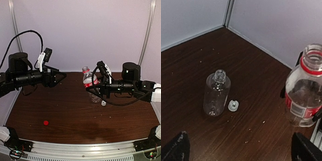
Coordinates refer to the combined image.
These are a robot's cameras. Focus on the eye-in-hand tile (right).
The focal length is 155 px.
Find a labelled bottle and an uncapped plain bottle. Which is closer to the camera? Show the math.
Labelled bottle: pixel (307, 92), depth ≈ 15.3 cm
Uncapped plain bottle: pixel (216, 93), depth ≈ 39.9 cm
Depths: 15.3 < 39.9
Closer to the camera: labelled bottle
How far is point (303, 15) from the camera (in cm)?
68.2
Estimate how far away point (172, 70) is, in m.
0.579
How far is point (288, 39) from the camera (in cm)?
78.3
